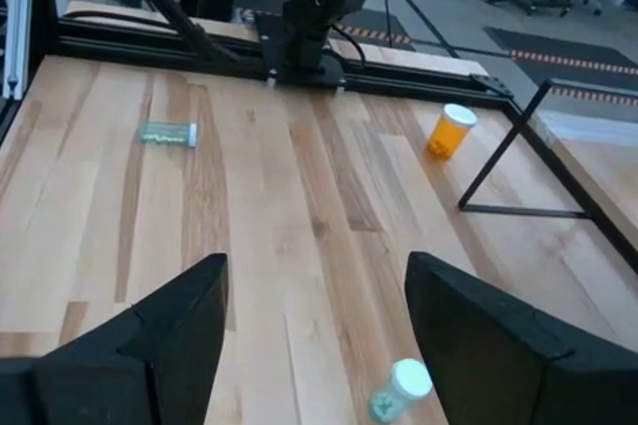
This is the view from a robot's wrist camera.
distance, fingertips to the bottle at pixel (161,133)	44.0cm
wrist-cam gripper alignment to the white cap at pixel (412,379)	Right by 8.0cm and down by 16.5cm
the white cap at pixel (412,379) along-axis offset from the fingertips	13.9cm
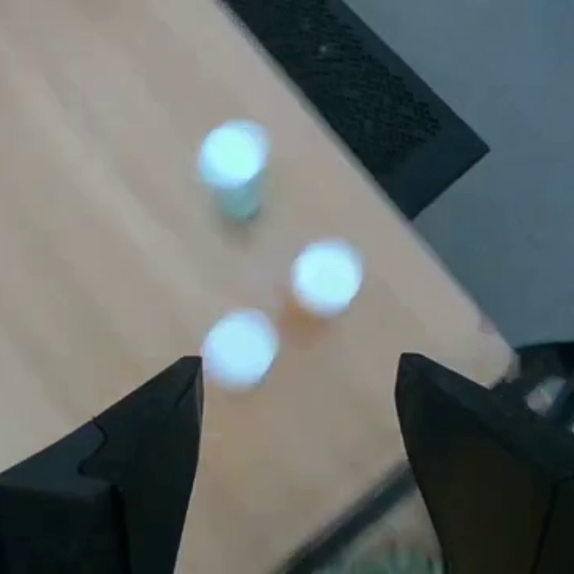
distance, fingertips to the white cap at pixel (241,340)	8.8cm
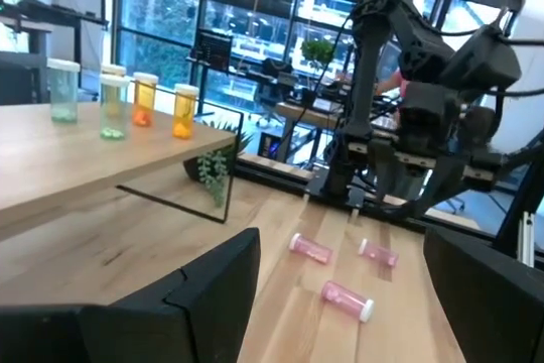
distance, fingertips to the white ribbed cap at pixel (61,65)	36.8cm
